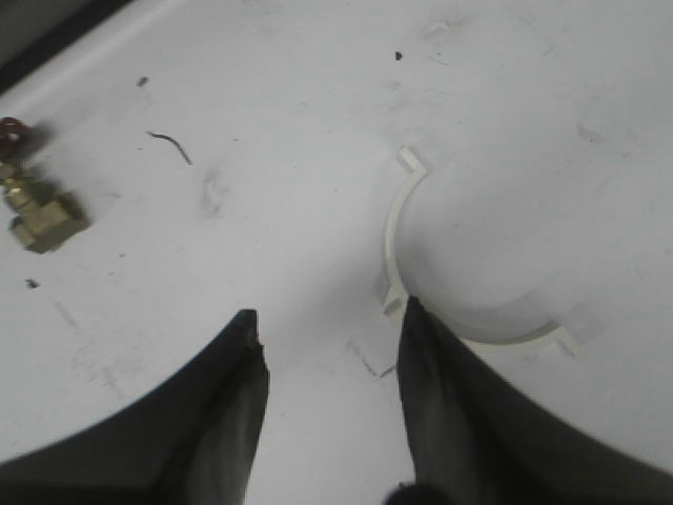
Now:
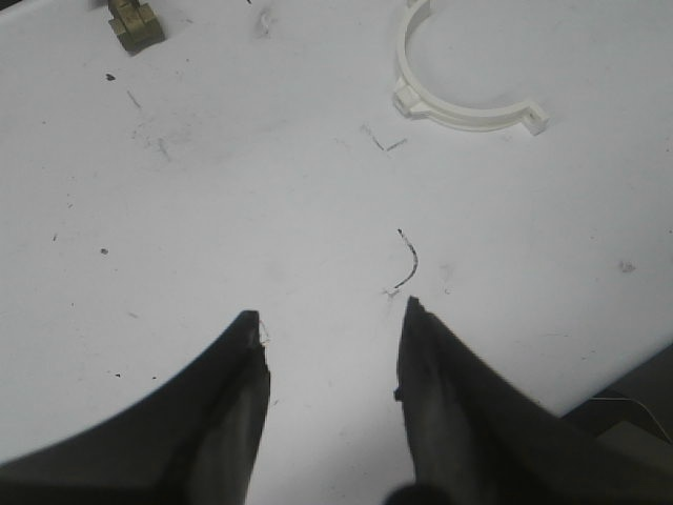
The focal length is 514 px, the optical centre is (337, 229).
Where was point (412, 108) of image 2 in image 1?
hidden
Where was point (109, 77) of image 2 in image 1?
[31, 283]
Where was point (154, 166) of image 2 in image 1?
[103, 406]
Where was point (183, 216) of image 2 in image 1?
hidden
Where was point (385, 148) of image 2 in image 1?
[378, 374]
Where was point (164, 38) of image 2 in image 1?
[88, 223]
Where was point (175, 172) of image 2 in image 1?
hidden
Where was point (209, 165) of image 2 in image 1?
hidden
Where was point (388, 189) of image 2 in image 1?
[383, 431]
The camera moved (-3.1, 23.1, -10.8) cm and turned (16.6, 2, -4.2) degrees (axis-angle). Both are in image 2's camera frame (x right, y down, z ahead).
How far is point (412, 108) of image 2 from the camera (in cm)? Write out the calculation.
Match in image 1: hidden, so can't triangulate
Estimated depth ≈ 37.2 cm
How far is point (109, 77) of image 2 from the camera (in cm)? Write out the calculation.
Match in image 1: (31, 283)
Lens distortion: small
With the camera's turn undone = (31, 283) rotated by (-16.6, -2, 4.2) degrees = (-26, 419)
Disparity in y = 419 - 77 = 342 px
Pixels from centre = 419 - 229 = 190 px
Depth = (focal length * move down - pixels from centre * move ahead) / disparity = (514 * 23.1 - 190 * (-10.8)) / 342 = (11873.4 - (-2052)) / 342 = 13925.4 / 342 = 40.7 cm
